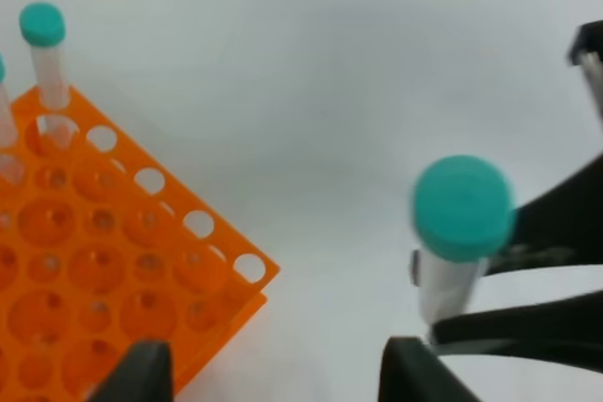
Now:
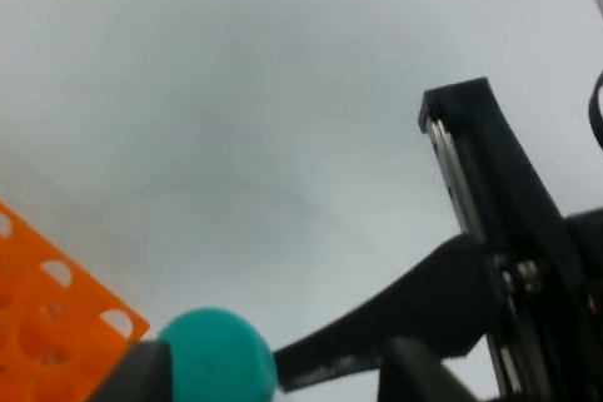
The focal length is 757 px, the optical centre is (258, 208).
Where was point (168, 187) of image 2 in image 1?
[287, 160]
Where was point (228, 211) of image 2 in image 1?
[340, 183]
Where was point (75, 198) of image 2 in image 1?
[208, 167]
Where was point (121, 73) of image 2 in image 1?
[247, 61]
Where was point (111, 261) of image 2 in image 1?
[239, 221]
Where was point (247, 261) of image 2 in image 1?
[357, 228]
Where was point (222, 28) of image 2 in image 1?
[335, 23]
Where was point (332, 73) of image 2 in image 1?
[435, 65]
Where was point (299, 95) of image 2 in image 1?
[405, 85]
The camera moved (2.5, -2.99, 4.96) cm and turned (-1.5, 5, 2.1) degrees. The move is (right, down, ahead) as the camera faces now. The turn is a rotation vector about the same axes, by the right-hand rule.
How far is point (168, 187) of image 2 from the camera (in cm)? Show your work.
Same point in image 1: (287, 160)
Lens distortion: small
Corrected for the turn = (287, 160) rotated by (1.5, -5, -2.1) degrees = (219, 140)
Disparity in x = 219 - 168 = 51 px
Pixels from centre = 219 - 258 = -39 px
Depth = (focal length · move right - pixels from centre · move ahead) / disparity = (757 · 2.5 - (-39) · 4.96) / 51 = (1892.5 - (-193.44)) / 51 = 2085.94 / 51 = 40.9 cm
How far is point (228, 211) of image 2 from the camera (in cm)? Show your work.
Same point in image 1: (340, 183)
Lens distortion: small
Corrected for the turn = (340, 183) rotated by (1.5, -5, -2.1) degrees = (272, 162)
Disparity in y = 162 - 211 = -49 px
Pixels from centre = 162 - 208 = -46 px
Depth = (focal length · move down - pixels from centre · move ahead) / disparity = (757 · (-2.99) - (-46) · 4.96) / (-49) = (-2263.43 - (-228.16)) / (-49) = -2035.27 / (-49) = 41.5 cm
